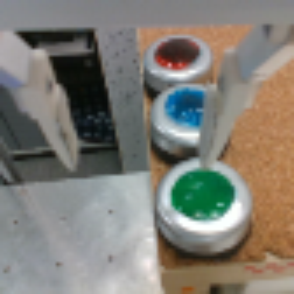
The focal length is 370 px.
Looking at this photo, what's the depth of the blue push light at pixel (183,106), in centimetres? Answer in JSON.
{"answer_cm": 30.3}

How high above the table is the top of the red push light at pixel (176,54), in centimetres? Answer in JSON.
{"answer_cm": 4.2}

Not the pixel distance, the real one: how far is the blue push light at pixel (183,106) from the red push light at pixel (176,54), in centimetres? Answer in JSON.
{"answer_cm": 7.1}

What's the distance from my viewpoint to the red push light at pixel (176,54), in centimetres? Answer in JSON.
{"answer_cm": 34.9}

